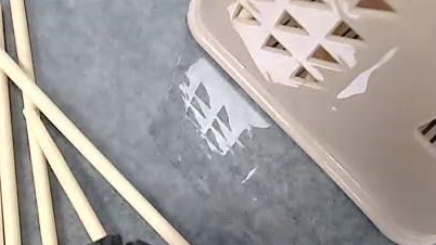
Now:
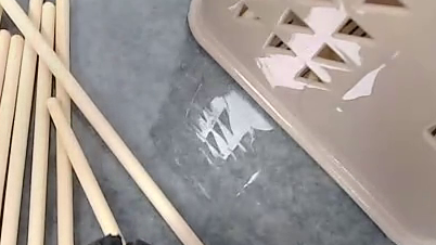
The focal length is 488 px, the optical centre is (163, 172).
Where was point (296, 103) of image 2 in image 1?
[292, 101]
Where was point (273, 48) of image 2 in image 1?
[270, 48]
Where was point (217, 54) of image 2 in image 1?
[215, 53]
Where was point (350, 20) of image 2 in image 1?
[343, 22]
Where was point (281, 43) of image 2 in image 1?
[277, 44]
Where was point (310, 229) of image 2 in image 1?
[305, 224]
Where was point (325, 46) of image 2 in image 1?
[319, 47]
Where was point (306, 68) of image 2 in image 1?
[301, 68]
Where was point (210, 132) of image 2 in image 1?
[210, 129]
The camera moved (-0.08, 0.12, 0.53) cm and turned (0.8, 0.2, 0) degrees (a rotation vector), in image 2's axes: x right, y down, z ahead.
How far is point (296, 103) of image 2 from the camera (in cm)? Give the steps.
Match in image 1: (292, 101)
Lens distortion: small
Without the rotation = (292, 101) rotated by (-0.8, -0.2, 0) degrees = (290, 108)
Disparity in x = 290 - 296 = -6 px, too small to triangulate
Depth by eye ≈ 18.7 cm
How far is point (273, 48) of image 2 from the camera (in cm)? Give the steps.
Match in image 1: (270, 48)
Lens distortion: small
Without the rotation = (270, 48) rotated by (-0.8, -0.2, 0) degrees = (268, 55)
Disparity in y = 55 - 48 = 7 px, too small to triangulate
Depth by eye ≈ 17.3 cm
